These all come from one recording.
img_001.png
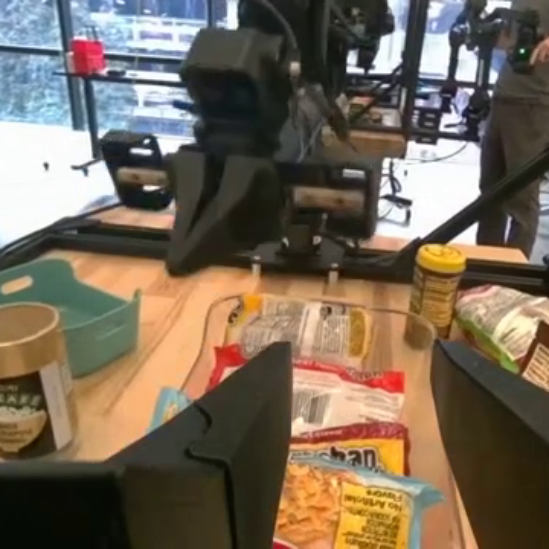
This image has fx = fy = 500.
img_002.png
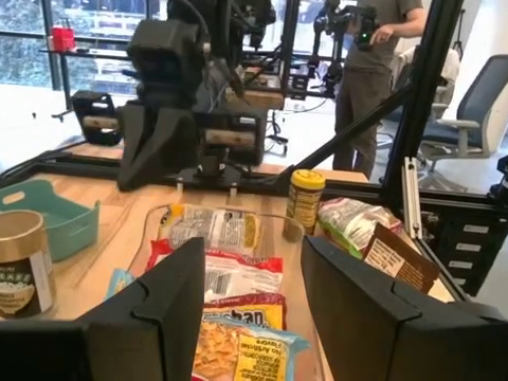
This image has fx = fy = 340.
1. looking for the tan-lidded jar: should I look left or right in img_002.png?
Left
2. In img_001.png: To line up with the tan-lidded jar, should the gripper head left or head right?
Left
